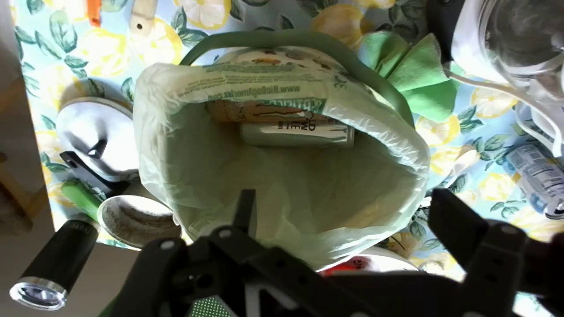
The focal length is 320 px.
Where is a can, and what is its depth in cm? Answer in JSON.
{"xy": [312, 132], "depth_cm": 41.9}
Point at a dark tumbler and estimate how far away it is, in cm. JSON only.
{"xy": [42, 289], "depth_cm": 59.9}
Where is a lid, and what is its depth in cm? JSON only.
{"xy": [94, 121], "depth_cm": 52.9}
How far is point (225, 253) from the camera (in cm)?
10.5
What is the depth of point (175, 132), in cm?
30.5
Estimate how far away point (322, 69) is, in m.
0.325
